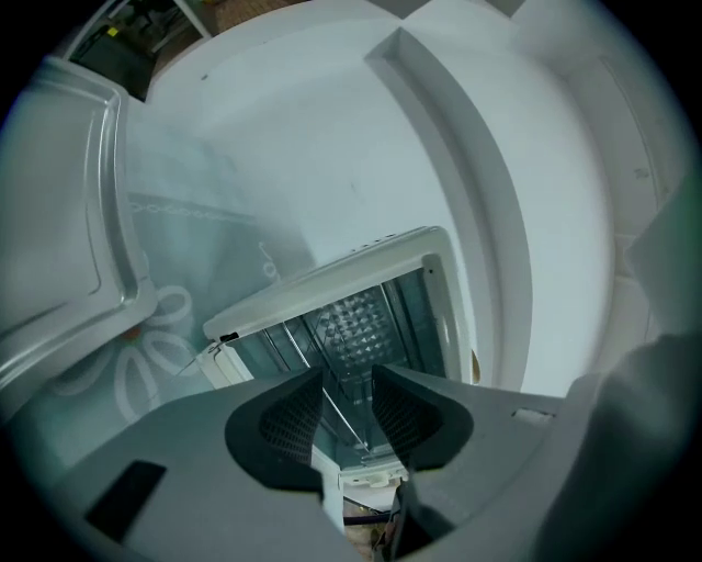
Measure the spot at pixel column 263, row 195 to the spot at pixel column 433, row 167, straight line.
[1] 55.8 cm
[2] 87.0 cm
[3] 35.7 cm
[1]

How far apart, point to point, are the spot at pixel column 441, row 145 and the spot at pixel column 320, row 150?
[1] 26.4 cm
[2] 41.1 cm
[2]

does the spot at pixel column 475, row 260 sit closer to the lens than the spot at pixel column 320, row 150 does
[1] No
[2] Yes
[1]

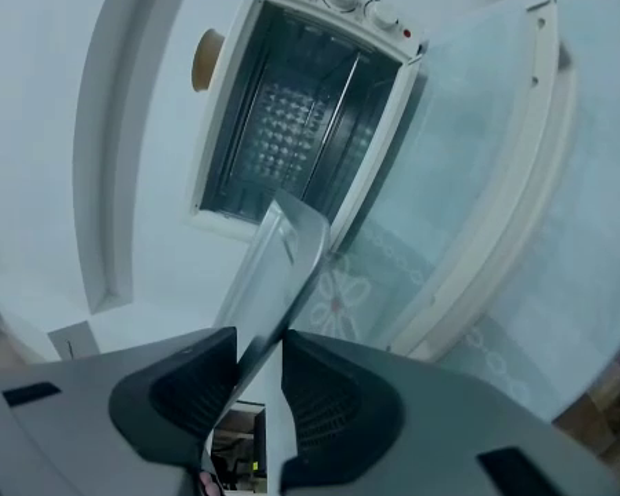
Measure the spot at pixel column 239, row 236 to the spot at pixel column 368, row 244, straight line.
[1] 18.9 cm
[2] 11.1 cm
[1]

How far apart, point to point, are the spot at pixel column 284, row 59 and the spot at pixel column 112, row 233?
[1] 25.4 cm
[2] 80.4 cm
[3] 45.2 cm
[2]

